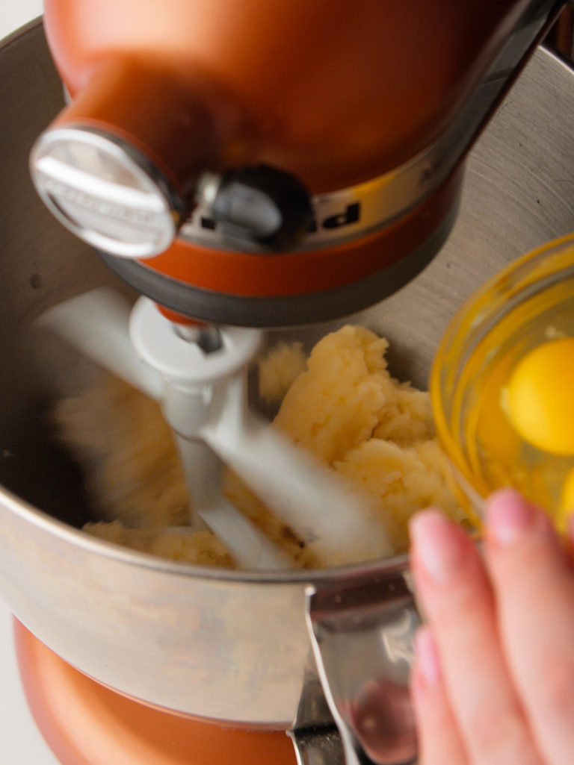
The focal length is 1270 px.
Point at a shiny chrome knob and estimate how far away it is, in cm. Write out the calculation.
Position in the image: (107, 192)
Opposite edges: (36, 142), (173, 238)
Size in pixels = √((173 − 36)² + (238 − 142)²) = 167 px
True size ≈ 4.9 cm
Depth = focal length × true size / size in pixels = 1270 × 4.9 / 167 = 37.3 cm
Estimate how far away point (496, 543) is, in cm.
35.7
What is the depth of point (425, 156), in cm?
41.1
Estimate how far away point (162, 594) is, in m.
0.432
